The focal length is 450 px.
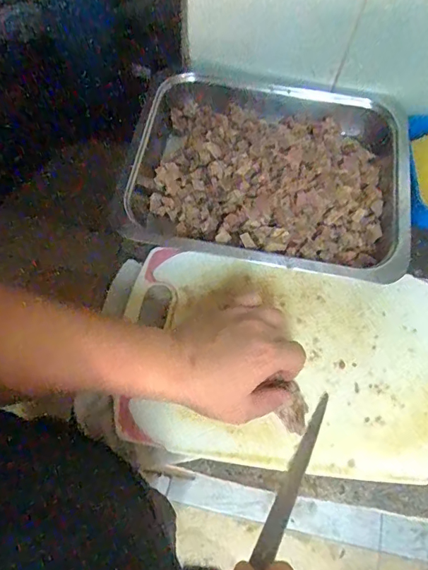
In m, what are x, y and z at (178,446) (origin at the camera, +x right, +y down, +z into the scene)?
(-0.036, 0.161, 0.445)

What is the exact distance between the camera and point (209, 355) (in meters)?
0.38

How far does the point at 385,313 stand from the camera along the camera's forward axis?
1.679ft

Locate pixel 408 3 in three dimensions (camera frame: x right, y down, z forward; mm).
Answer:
(219, -317, 501)

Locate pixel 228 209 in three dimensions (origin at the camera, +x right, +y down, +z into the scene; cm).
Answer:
(1.6, -8.6, 50.3)

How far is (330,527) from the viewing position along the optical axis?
121.7cm

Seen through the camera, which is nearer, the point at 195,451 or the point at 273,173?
the point at 195,451

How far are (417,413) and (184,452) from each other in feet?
0.81

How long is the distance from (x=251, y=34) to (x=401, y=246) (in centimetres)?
31.1

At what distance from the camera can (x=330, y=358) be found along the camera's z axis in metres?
0.48

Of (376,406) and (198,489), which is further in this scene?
(198,489)

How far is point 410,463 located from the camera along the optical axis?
17.52 inches

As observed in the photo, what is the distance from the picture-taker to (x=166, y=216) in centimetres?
54.5

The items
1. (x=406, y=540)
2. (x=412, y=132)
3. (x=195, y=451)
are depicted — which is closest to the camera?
(x=195, y=451)

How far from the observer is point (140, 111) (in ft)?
1.78

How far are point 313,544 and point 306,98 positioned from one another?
114.6 centimetres

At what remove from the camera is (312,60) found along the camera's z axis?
22.23 inches

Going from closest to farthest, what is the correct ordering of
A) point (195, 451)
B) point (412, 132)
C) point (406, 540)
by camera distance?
point (195, 451), point (412, 132), point (406, 540)

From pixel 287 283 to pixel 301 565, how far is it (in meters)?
1.02

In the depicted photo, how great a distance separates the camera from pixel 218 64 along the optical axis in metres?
0.56

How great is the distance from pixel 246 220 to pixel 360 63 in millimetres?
265

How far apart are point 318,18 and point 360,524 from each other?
122.5 centimetres

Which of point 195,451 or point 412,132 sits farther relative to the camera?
point 412,132
